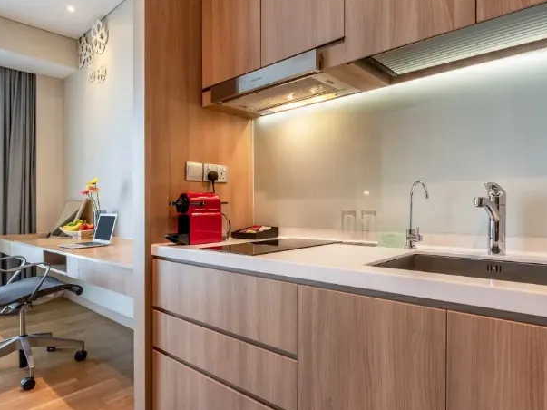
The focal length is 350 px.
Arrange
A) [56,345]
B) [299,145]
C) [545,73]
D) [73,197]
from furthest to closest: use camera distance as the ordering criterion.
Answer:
[73,197]
[56,345]
[299,145]
[545,73]

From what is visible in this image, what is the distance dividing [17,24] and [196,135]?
9.85ft

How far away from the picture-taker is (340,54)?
128 centimetres

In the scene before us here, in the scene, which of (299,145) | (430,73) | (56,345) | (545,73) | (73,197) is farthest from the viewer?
(73,197)

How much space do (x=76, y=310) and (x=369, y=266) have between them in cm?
356

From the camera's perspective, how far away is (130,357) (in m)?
2.51

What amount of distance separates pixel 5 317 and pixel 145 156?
2.94 meters

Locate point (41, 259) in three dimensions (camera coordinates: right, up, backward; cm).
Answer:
(-162, -38, -248)

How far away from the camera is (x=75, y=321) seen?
3.29m

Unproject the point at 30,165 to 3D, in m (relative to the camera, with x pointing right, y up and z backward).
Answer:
(-2.67, 0.43, -3.90)

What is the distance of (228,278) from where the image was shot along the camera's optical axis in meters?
1.24

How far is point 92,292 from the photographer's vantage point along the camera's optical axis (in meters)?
3.52

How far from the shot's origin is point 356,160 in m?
1.70

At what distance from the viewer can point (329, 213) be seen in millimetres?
1797

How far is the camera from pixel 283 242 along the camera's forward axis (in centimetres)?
169

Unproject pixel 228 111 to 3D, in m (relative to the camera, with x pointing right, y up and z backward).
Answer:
(-0.24, 0.51, -1.91)

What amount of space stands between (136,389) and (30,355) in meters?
1.04

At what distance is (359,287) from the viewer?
3.04ft

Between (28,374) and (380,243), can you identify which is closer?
(380,243)

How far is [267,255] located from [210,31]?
118 cm

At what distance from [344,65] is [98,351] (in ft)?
8.48

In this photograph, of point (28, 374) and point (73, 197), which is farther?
point (73, 197)

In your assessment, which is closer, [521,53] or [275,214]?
[521,53]
